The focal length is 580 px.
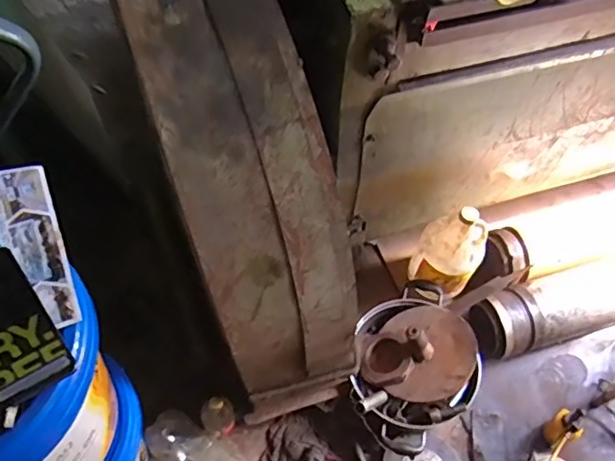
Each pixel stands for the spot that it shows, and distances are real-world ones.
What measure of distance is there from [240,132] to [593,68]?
79.4cm

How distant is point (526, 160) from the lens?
53.77 inches

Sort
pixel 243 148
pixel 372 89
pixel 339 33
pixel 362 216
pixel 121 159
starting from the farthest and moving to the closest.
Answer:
1. pixel 121 159
2. pixel 362 216
3. pixel 372 89
4. pixel 339 33
5. pixel 243 148

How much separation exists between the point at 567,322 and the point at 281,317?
80.9 centimetres

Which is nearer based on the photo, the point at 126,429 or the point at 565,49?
the point at 126,429

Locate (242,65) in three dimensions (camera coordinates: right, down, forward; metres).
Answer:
(-0.089, -0.229, 0.817)

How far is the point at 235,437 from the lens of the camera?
4.205 ft

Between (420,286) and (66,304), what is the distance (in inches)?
39.60

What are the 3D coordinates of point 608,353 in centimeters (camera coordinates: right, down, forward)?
(78.3, 31.9, 147.9)

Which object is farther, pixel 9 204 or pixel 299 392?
pixel 299 392

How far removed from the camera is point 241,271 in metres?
0.829

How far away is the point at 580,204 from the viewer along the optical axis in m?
1.753

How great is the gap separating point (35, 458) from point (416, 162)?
90.6cm

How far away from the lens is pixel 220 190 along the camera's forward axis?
0.795 metres

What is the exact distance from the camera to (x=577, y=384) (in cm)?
142.7

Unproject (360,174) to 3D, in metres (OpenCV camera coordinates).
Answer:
(0.108, -0.112, 1.170)

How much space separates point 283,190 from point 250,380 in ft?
1.415

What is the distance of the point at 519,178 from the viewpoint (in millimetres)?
1427

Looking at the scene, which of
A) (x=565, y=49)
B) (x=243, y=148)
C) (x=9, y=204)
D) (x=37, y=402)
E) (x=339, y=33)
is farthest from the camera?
(x=565, y=49)

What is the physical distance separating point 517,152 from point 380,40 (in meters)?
0.549

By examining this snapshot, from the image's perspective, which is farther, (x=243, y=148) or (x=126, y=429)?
(x=126, y=429)

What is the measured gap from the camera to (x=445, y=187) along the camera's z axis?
1364 millimetres

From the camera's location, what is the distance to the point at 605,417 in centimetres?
135.6
